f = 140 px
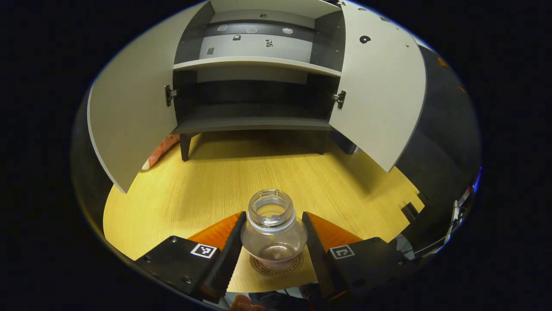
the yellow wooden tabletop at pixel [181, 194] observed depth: 26.7 cm.
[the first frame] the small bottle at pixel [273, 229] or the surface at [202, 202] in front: The small bottle at pixel [273, 229].
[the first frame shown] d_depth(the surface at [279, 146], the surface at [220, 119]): 13.5 cm.
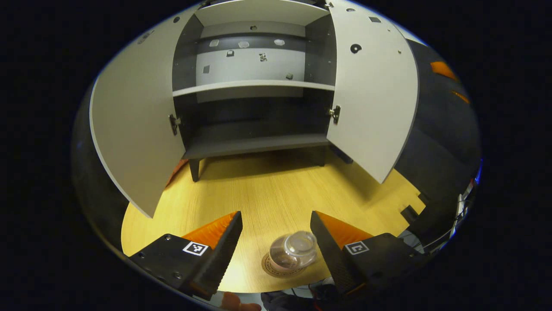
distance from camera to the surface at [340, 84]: 29.9 cm.
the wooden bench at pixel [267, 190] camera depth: 38.3 cm.
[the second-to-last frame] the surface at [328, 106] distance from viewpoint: 38.6 cm.
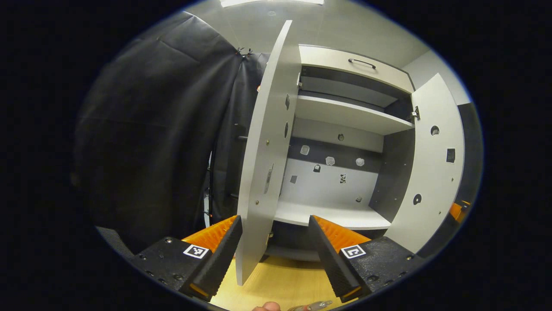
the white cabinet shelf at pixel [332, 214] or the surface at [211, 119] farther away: The surface at [211, 119].
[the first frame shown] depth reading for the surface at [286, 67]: 34.7 cm.
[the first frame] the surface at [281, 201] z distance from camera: 10.3 cm.
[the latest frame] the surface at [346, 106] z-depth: 38.7 cm.
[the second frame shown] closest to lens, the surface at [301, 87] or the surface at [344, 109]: The surface at [344, 109].
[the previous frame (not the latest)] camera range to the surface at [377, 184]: 38.2 cm.
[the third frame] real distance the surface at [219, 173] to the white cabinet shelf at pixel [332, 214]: 66.4 cm.
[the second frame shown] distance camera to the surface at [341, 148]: 34.8 cm.
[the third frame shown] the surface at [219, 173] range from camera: 78.4 cm.
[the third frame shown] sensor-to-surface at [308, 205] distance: 58.2 cm.
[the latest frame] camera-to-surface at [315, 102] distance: 41.9 cm.
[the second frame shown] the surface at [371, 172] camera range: 25.4 cm.
